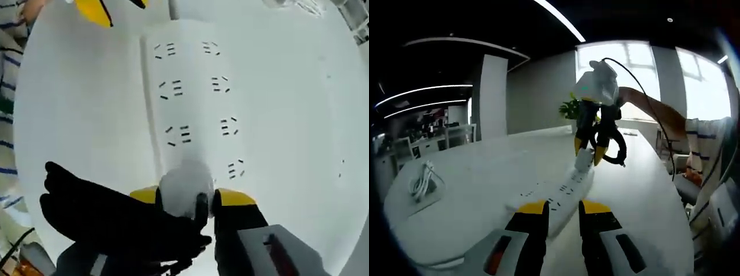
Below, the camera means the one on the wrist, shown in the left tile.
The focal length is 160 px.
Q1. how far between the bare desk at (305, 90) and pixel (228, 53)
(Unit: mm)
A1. 157 millimeters.

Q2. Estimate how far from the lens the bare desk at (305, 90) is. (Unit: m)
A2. 0.215 meters.

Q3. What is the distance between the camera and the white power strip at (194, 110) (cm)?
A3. 15.9 centimeters.

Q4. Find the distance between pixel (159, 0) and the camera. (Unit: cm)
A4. 18.4 centimeters.

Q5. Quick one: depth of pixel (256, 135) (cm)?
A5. 19.7 centimeters.

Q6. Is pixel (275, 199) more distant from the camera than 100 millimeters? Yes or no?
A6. Yes.

